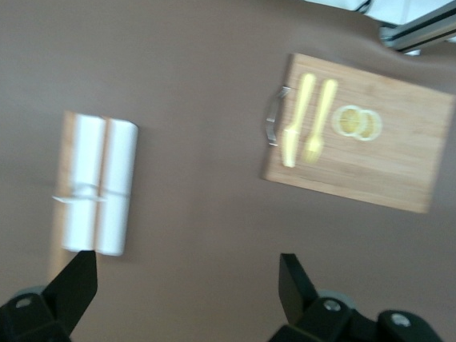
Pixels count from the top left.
If the fingers spread to 0.1 meters, is the board at (366,142) narrow enough for them?
Options: Yes | No
Answer:
No
is the tray at (98,183) left or right of the board at (366,142) in this picture?
Options: right | left
Answer:
left
